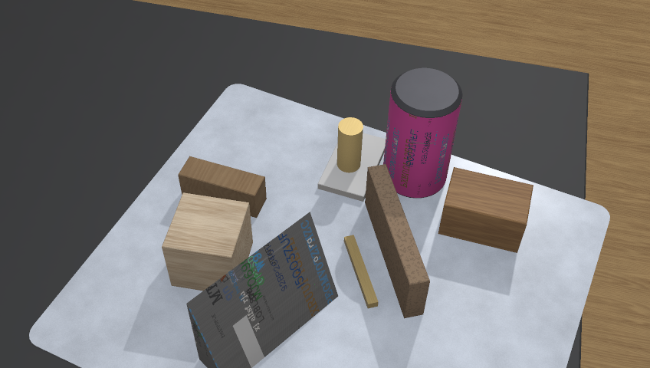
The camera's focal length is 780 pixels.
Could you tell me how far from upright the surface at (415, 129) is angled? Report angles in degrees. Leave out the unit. 0
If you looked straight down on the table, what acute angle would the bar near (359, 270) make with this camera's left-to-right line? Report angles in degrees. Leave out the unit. 75
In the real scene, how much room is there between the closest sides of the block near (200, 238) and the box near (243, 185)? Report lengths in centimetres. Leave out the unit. 3.0
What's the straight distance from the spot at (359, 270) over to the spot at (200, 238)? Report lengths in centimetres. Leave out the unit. 15.1
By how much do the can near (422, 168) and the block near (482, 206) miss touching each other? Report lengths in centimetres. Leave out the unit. 0.9
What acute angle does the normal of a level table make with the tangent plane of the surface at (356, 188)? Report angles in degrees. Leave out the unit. 90
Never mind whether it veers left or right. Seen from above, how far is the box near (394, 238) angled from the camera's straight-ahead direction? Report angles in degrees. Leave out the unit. 14
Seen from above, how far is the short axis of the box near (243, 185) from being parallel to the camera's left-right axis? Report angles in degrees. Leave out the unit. 72
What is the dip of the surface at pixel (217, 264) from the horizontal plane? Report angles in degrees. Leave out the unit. 90
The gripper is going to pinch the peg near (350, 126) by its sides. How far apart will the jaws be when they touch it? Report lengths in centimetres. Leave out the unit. 2.5
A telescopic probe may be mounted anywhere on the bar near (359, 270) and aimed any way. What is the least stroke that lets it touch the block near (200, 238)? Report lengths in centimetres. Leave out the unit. 8.8
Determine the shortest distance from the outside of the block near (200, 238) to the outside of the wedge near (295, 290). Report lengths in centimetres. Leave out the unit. 2.6
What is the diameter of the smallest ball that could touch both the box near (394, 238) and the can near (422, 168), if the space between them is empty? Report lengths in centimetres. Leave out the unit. 1.5
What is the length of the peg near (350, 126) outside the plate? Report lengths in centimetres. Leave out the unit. 5.5
